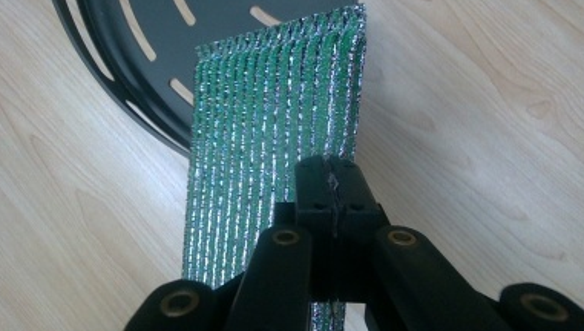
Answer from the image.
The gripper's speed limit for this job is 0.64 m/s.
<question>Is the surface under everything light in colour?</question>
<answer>Yes, it is light.</answer>
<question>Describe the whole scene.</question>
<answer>A black gripper reaches in from the bottom edge over a shiny green and silver striped pad. Behind the pad, at the top left, is part of a dark tray with slots and a curved rim. Everything is on a pale wood-grain surface.</answer>
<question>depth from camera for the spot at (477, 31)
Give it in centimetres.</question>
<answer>It's 23 cm away.</answer>
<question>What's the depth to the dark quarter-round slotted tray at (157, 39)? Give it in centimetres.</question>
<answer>Looks like 25 cm.</answer>
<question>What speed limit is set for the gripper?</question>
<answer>0.64 m/s</answer>
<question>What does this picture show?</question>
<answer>It shows a black gripper over a glittery green and silver striped pad, with part of a dark slotted tray behind it on a pale wood-grain surface.</answer>
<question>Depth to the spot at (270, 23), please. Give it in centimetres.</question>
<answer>It's roughly 24 cm from the lens.</answer>
